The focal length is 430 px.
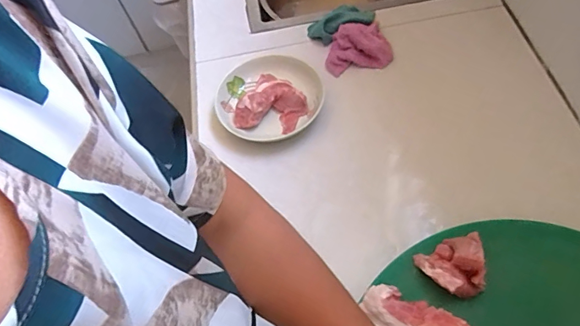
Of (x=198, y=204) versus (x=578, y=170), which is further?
(x=578, y=170)

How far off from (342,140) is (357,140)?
0.079ft

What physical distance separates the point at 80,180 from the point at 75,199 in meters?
0.012

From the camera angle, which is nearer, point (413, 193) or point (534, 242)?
point (534, 242)

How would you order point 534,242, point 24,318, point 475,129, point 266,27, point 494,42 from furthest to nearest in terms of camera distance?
point 266,27, point 494,42, point 475,129, point 534,242, point 24,318

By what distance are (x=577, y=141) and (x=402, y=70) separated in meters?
0.298

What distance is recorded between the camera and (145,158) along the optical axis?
0.243 meters

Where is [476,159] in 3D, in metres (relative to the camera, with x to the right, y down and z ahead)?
(0.282, -0.005, 0.641)

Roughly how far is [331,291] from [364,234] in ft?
0.876

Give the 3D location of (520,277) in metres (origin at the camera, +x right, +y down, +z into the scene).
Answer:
(0.284, 0.141, 0.521)

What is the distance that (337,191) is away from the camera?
2.162 ft

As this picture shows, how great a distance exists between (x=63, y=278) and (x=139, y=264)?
56mm

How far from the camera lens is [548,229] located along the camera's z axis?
21.50 inches

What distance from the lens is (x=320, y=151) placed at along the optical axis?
2.247 ft

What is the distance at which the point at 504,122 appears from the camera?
672mm

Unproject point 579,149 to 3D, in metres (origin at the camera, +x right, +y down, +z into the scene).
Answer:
(0.427, -0.020, 0.619)

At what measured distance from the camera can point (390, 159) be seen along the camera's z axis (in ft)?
2.193

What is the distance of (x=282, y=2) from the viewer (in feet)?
3.960

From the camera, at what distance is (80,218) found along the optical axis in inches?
7.86

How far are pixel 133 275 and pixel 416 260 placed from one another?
15.79 inches

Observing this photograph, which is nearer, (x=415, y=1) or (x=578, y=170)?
(x=578, y=170)

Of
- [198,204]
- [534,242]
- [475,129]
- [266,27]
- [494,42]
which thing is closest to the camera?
[198,204]

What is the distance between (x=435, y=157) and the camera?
0.659 m
